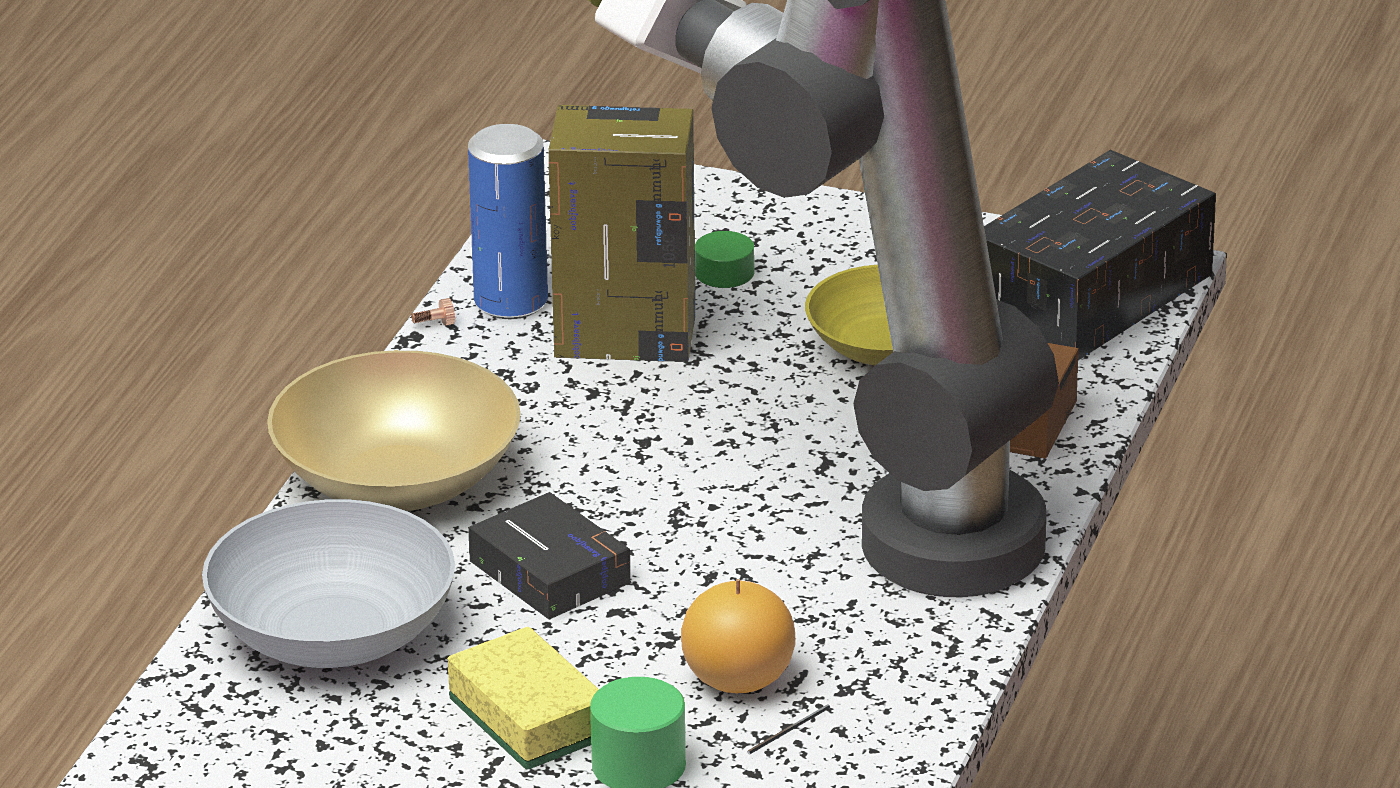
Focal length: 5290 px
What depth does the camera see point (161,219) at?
522 cm
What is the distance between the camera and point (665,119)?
366 cm
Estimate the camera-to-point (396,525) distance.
346 cm
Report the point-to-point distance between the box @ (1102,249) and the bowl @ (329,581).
61 cm
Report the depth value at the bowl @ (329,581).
347 cm
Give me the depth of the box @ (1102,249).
370 cm
